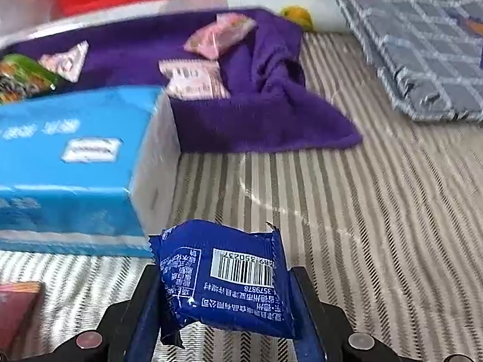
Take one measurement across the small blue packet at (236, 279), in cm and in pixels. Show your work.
Physical size ≈ 3.9 cm
Edge pixels: (163, 281), (289, 278)
Size in the image = √((289 - 163)² + (281 - 278)²) = 126 px
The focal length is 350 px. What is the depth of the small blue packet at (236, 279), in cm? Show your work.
Depth = focal length × physical size / size in the image = 350 × 3.9 / 126 = 10.8 cm
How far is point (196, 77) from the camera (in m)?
0.259
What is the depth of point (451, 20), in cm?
32.0
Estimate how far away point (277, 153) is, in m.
0.226
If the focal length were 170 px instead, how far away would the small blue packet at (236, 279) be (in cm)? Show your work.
Depth = focal length × physical size / size in the image = 170 × 3.9 / 126 = 5.3 cm
